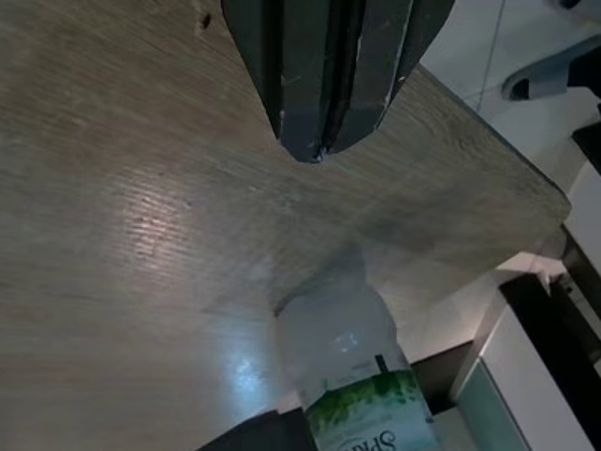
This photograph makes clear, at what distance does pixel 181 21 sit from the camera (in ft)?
0.46

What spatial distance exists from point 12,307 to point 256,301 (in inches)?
4.27

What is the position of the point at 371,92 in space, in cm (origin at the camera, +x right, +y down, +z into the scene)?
(1.0, -1.9, 8.6)

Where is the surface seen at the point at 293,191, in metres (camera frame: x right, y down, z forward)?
(-0.003, -0.012, 0.216)

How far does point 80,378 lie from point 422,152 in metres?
0.19

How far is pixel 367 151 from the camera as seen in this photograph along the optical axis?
21.0 centimetres

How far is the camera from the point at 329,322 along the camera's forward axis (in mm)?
290

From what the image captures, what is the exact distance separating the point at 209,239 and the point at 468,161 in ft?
0.35

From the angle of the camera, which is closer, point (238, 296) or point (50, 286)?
point (50, 286)

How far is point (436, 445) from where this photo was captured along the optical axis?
27.3cm

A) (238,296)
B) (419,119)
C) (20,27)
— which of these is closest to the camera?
(20,27)

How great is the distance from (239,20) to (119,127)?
93mm

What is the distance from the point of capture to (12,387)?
270mm

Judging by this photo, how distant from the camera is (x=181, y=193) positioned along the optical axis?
7.63 inches

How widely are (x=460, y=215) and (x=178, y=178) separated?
14.6 cm

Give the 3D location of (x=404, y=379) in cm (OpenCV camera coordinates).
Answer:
(4.9, 7.2, 28.5)

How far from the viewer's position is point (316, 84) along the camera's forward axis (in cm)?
8.3

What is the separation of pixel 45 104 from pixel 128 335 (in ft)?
0.48

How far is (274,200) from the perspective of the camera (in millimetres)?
216

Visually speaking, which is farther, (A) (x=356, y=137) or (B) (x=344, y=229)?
(B) (x=344, y=229)

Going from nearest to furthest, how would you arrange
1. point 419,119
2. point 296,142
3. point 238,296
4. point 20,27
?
point 296,142
point 20,27
point 419,119
point 238,296

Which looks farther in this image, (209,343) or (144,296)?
(209,343)

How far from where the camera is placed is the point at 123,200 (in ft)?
0.61
